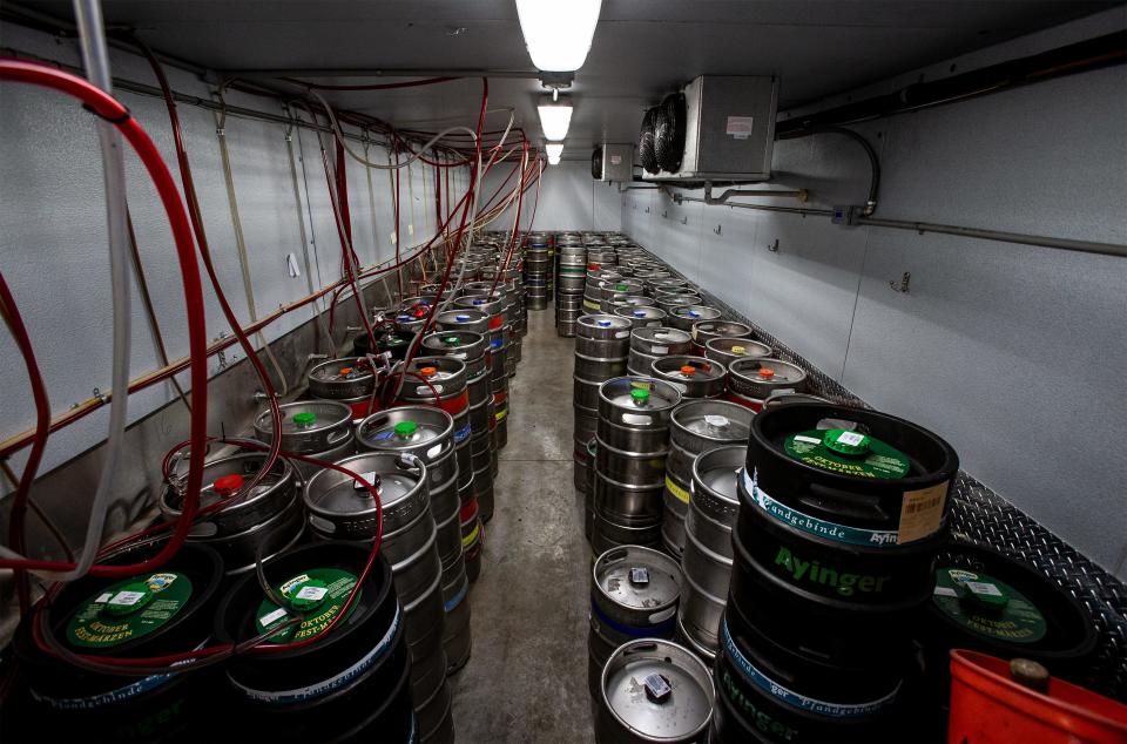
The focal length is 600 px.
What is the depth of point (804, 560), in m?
1.050
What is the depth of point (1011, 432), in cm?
153.4
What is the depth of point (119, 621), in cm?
110.1
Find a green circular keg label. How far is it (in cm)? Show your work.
Location: (128, 610)
Edge pixels: (67, 637), (190, 583)
Apparent size = √((190 - 67)² + (637 - 583)²) = 134 px
Real size ≈ 25.0 cm
Depth = focal length · real size / apparent size = 600 · 25.0 / 134 = 111.9 cm
